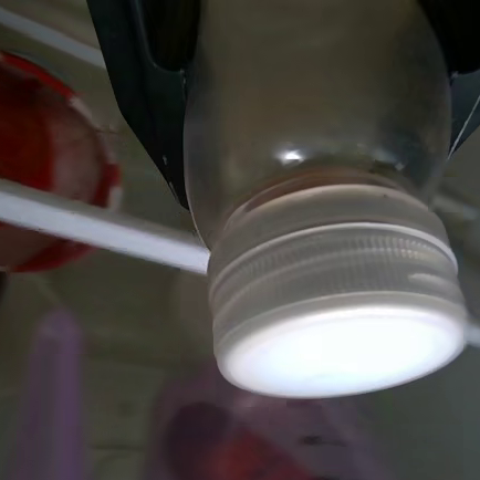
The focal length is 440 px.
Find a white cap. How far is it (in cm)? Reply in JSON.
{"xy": [335, 298], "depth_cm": 5.5}
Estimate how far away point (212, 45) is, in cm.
6.6
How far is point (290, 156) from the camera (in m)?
0.063
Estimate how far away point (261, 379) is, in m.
0.069
